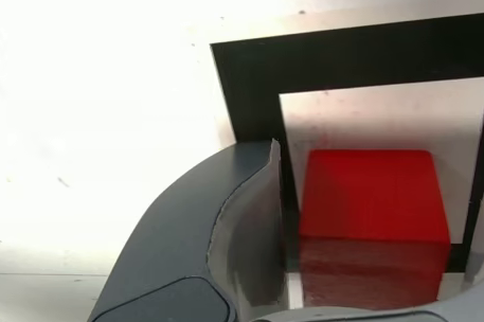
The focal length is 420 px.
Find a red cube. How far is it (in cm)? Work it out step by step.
Location: (375, 246)
Edges: (300, 229), (447, 229)
Span in pixels = 447 - 300 = 147 px
Real span: about 3.9 cm
Depth = focal length * real span / span in pixels = 420 * 3.9 / 147 = 11.1 cm
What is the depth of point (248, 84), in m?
0.13
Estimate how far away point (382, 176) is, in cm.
12.7
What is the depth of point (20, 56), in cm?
13.4
